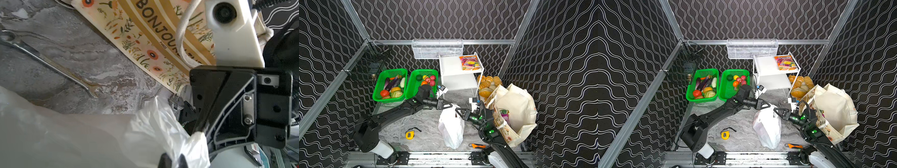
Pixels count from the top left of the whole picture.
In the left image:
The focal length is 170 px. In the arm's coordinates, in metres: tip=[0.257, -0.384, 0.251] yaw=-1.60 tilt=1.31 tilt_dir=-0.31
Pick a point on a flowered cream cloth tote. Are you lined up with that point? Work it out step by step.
Flowered cream cloth tote: at (146, 9)
Spot straight below the gripper: (173, 165)
Offset right in the image: about 0.024 m, ignoring height (the point only appears left of the landing spot because of the viewpoint)
Offset up in the image: about 0.281 m
Image right, in the arm's axes = (cos(yaw), sin(yaw)) = (cos(-1.60), sin(-1.60)) = (-0.029, -1.000)
Image up, in the arm's axes = (-sin(yaw), cos(yaw)) = (1.000, -0.029)
Move = offset right * image right + offset up * image up = 0.024 * (-0.029, -1.000) + 0.281 * (1.000, -0.029) = (0.280, -0.032) m
Goal = tip + move = (0.257, -0.384) + (0.280, -0.032) = (0.537, -0.416) m
Length of the move = sqrt(0.280^2 + (-0.032)^2) = 0.282 m
Lined up (within 0.02 m)? 0.282 >= 0.02, so no
